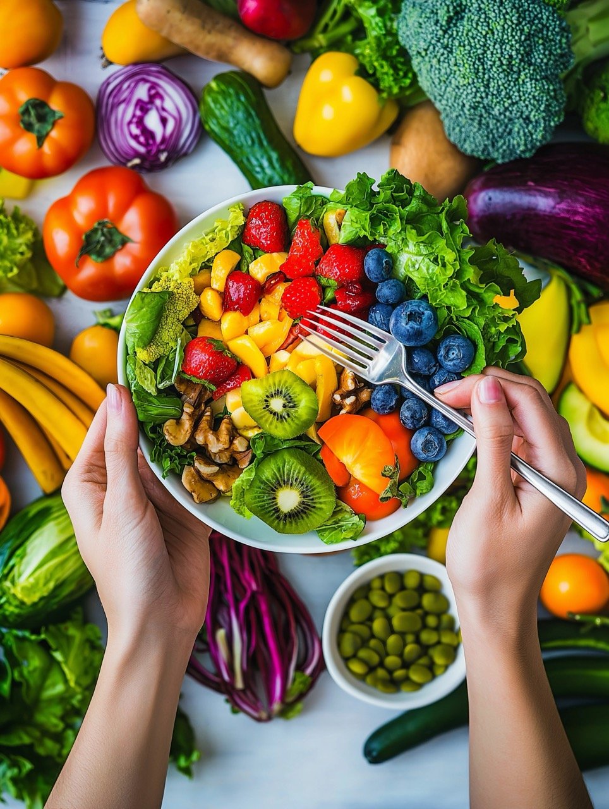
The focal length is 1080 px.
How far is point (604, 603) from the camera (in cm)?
76.4
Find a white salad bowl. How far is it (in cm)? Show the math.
Location: (222, 505)
Edges: (173, 237), (345, 548)
Size in the image = √((345 - 173)² + (548 - 237)²) = 355 px
Real size ≈ 21.4 cm
Depth = focal length × real size / size in the image = 1080 × 21.4 / 355 = 65.1 cm
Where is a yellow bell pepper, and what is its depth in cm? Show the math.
Location: (339, 109)
Edges: (335, 51), (341, 153)
Size in the image = √((341 - 335)² + (153 - 51)²) = 102 px
Real size ≈ 7.1 cm
Depth = focal length × real size / size in the image = 1080 × 7.1 / 102 = 75.2 cm
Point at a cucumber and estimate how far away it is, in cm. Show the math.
Location: (249, 131)
Edges: (212, 78), (288, 184)
Size in the image = √((288 - 212)² + (184 - 78)²) = 130 px
Real size ≈ 9.1 cm
Depth = focal length × real size / size in the image = 1080 × 9.1 / 130 = 75.6 cm
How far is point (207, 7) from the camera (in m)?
0.76
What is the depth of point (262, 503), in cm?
63.9
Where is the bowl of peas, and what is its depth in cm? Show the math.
Location: (395, 632)
Edges: (395, 553), (396, 708)
Size in the image = √((396 - 395)² + (708 - 553)²) = 155 px
Real size ≈ 10.7 cm
Depth = focal length × real size / size in the image = 1080 × 10.7 / 155 = 74.6 cm
